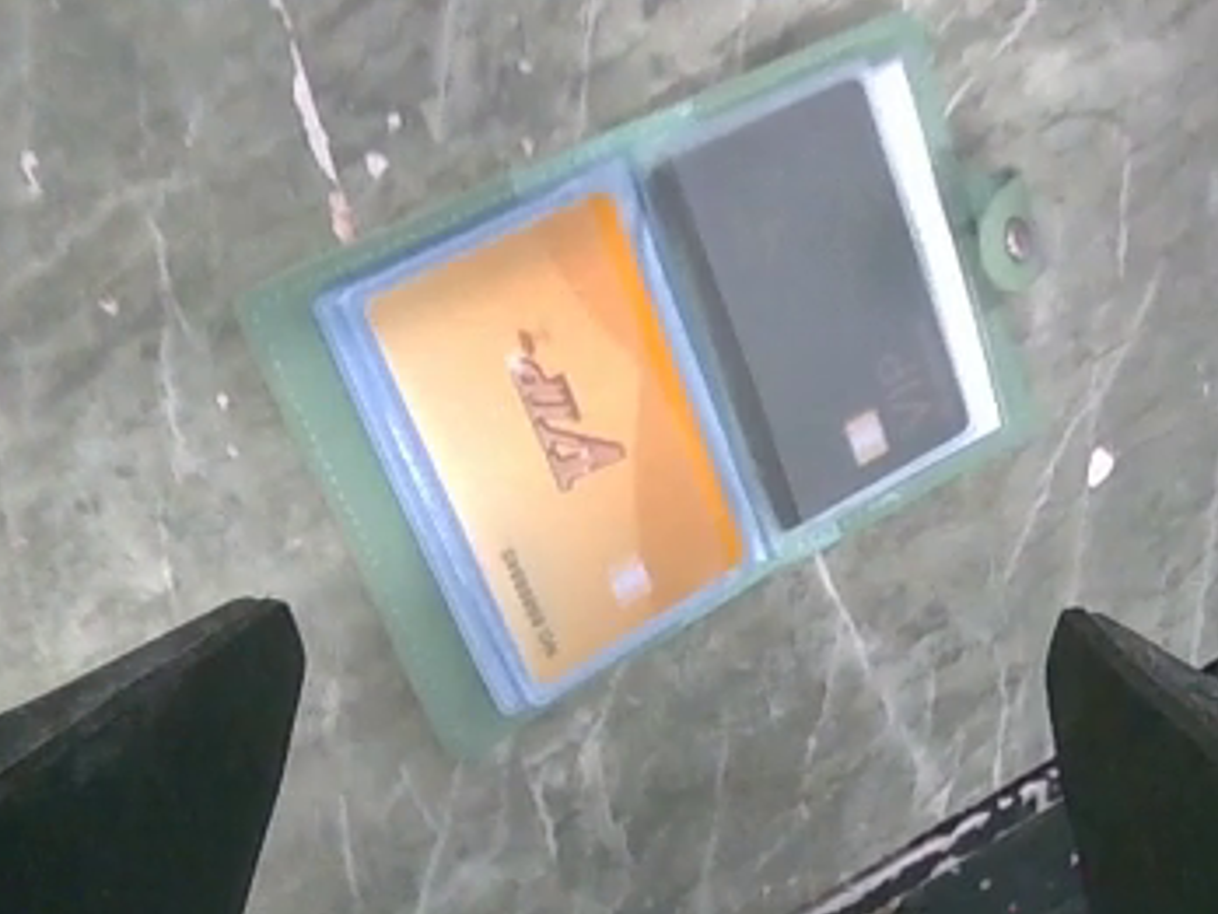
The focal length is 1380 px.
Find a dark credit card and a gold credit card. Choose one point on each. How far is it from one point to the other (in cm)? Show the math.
Dark credit card: pixel (778, 215), depth ~ 28.9 cm
Gold credit card: pixel (530, 355), depth ~ 27.0 cm
Offset in the image plane ~ 5.8 cm
Depth offset = 28.9 - 27.0 = 1.9 cm
Total distance = sqrt(offset in the image plane**2 + depth offset**2) = sqrt(5.8**2 + 1.9**2) = 6.1 cm
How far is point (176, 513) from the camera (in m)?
0.25
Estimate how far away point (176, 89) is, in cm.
23.8
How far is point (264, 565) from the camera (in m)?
0.26
